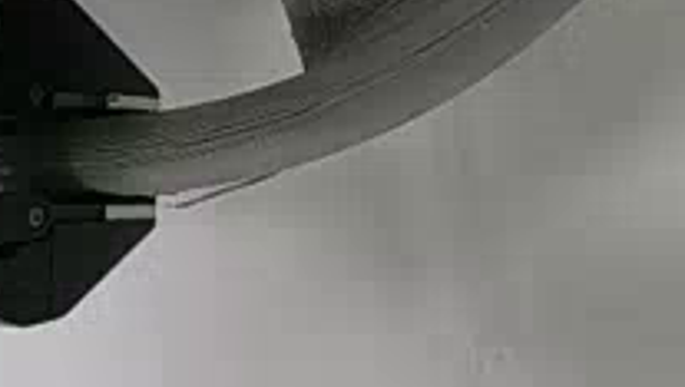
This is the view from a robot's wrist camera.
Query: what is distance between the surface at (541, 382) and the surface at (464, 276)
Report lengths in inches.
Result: about 1.9 in
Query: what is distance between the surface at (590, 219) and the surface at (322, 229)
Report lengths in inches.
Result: about 3.9 in
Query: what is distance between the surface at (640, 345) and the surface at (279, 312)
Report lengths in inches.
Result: about 5.2 in
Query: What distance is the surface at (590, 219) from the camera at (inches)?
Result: about 10.2 in
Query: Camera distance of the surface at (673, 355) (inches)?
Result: about 10.1 in
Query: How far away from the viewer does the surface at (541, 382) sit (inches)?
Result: about 10.2 in
